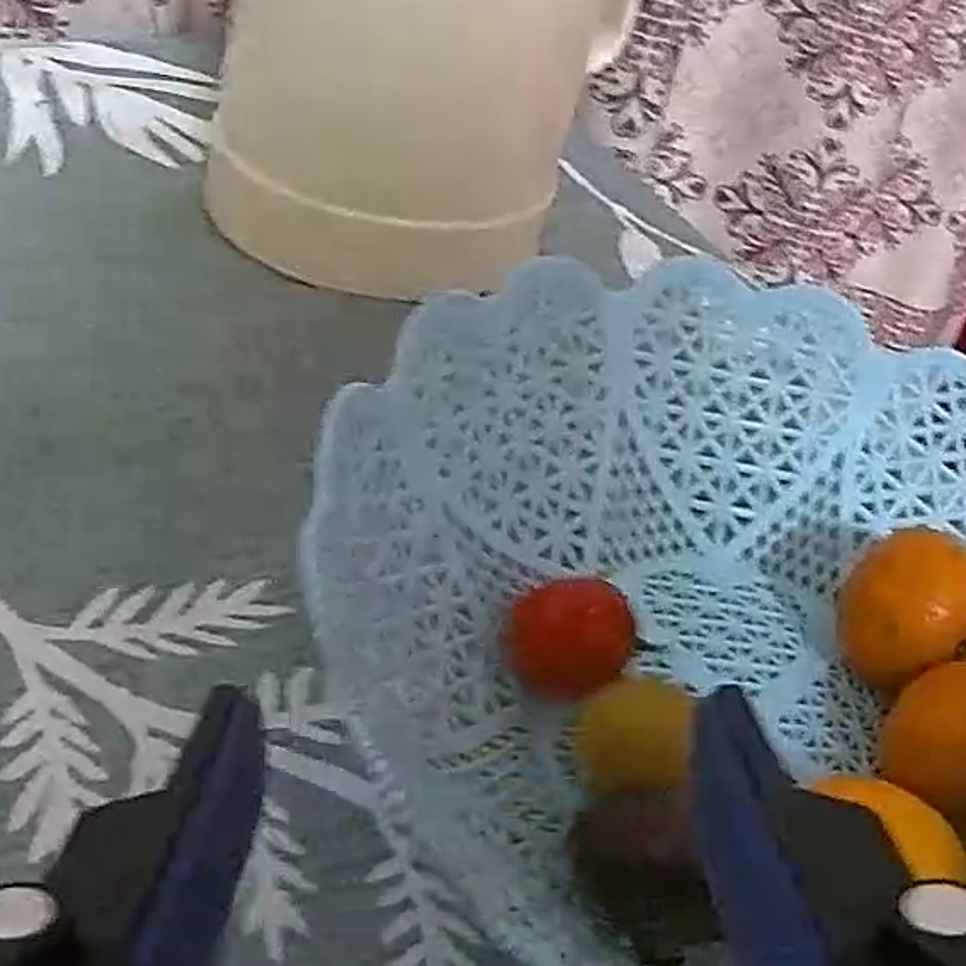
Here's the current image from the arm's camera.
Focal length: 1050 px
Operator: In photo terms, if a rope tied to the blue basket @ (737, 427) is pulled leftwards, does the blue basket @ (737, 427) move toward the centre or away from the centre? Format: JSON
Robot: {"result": "toward the centre"}
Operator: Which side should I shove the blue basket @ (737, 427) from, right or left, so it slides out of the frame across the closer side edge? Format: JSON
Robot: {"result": "left"}
